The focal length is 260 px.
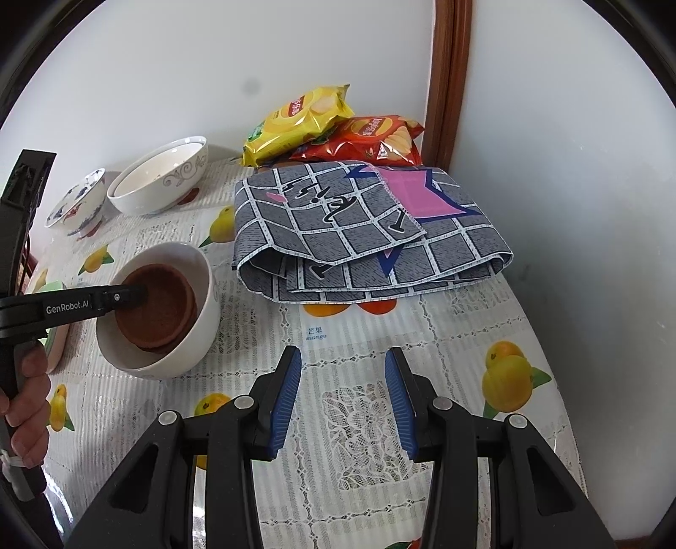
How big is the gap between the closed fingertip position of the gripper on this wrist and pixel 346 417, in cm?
6.9

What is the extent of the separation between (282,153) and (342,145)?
95 mm

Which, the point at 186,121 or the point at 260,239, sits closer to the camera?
the point at 260,239

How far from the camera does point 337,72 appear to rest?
35.6 cm

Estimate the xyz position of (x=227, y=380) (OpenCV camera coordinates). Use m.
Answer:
(-0.093, 0.074, 0.184)

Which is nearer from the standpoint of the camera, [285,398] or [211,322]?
[285,398]

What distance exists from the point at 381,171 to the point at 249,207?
0.512 feet

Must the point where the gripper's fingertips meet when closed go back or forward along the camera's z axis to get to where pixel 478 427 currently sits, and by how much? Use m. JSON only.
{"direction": "back", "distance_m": 0.066}

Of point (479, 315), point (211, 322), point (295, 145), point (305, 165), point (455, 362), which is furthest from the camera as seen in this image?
point (295, 145)

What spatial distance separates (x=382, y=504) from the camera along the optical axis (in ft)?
0.424

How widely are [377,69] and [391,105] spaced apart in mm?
84

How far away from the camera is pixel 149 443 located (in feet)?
0.157

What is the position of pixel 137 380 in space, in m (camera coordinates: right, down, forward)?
(-0.192, 0.087, 0.175)

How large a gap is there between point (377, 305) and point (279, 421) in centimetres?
16.1

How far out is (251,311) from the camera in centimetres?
22.0

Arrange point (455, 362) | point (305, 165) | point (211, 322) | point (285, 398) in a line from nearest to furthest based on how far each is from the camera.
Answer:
point (285, 398)
point (211, 322)
point (455, 362)
point (305, 165)

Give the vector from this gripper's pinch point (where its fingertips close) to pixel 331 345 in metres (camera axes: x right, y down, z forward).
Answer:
(-0.011, 0.009, 0.075)

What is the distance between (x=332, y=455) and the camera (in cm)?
15.3

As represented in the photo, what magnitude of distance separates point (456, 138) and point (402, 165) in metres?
0.247

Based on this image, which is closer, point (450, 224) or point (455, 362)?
point (455, 362)

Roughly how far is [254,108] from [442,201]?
0.381 m

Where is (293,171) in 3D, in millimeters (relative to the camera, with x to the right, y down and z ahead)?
(-60, -138, 283)

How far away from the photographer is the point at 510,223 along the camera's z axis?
35.5cm

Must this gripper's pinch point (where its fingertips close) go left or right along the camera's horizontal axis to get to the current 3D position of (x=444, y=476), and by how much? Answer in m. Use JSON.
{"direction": "right", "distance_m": 0.022}

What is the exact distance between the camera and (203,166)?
1.099 feet

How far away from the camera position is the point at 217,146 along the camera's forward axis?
1.361 ft

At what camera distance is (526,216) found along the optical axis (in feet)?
1.031
